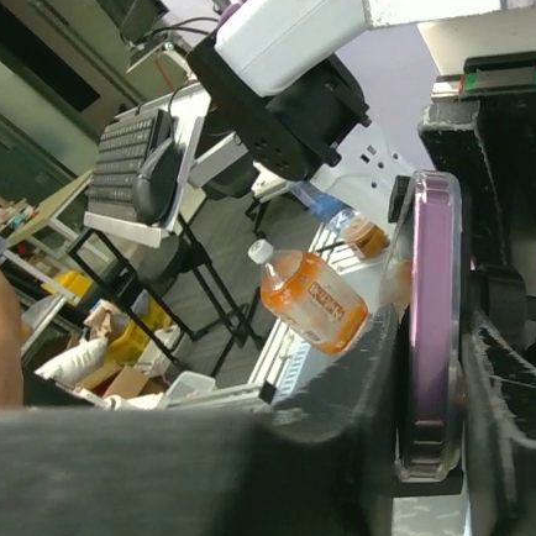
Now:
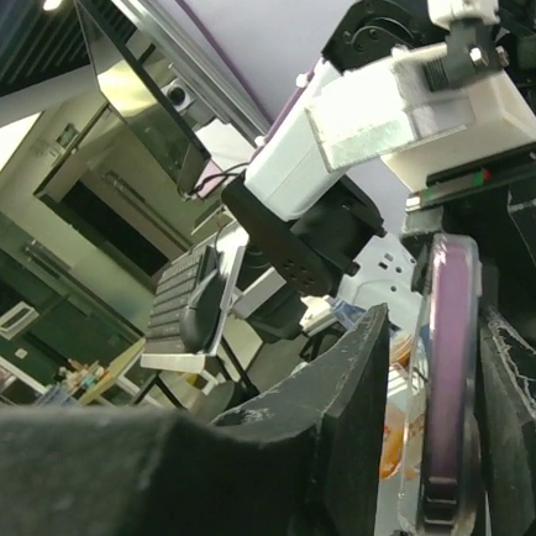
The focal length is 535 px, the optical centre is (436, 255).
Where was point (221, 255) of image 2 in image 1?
[176, 120]
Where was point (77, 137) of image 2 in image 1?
out of view
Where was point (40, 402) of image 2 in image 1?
out of view
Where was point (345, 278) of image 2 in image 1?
[323, 167]
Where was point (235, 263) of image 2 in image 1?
[194, 134]
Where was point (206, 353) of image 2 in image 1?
[162, 228]
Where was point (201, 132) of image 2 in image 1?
out of view
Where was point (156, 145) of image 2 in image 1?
out of view
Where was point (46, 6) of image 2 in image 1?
out of view
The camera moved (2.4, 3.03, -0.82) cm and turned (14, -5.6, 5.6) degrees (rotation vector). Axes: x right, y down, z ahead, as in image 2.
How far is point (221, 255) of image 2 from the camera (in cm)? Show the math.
Match in image 1: (176, 120)
Lens distortion: small
With the camera's turn undone = (176, 120) rotated by (-14, 5.6, -5.6) degrees = (239, 278)
Disparity in y = 278 - 255 = 23 px
Pixels from centre = 278 - 255 = 23 px
Depth = (focal length · move down - pixels from centre · move ahead) / disparity = (535 · 3.03 - 23 · (-0.82)) / 23 = (1621.05 - (-18.86)) / 23 = 1639.91 / 23 = 71.3 cm
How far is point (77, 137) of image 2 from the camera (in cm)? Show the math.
Match in image 1: out of view, so can't triangulate
Depth ≈ 449.8 cm
